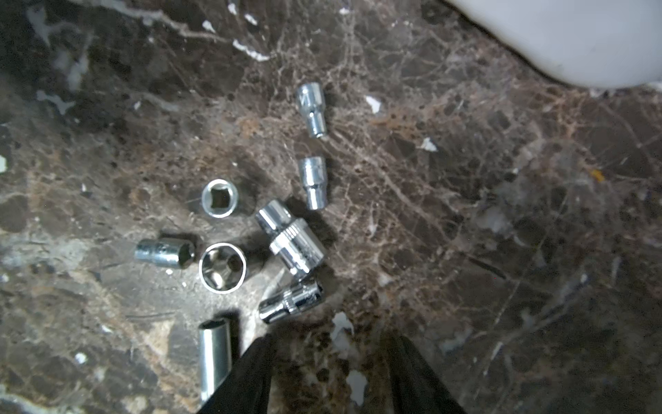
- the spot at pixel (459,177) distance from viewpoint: 0.098 meters
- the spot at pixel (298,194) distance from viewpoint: 0.100 meters
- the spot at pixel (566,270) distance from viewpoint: 0.095 meters
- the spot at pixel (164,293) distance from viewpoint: 0.100 meters
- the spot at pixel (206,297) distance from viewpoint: 0.099 meters
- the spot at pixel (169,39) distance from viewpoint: 0.103 meters
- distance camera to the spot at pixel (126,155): 0.102 meters
